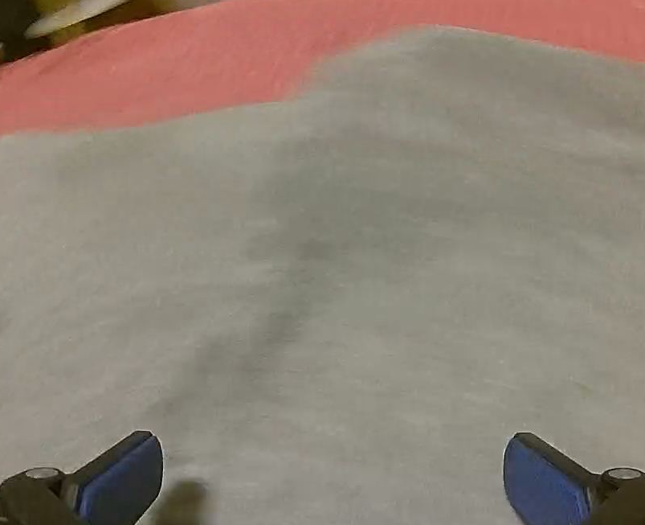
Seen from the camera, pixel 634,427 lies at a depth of 5.5 in.
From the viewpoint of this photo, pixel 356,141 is 9.4 in away.
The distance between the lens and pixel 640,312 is 6.4 in.
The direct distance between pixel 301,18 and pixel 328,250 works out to 12.0 in.
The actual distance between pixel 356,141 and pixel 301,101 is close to 1.7 in.
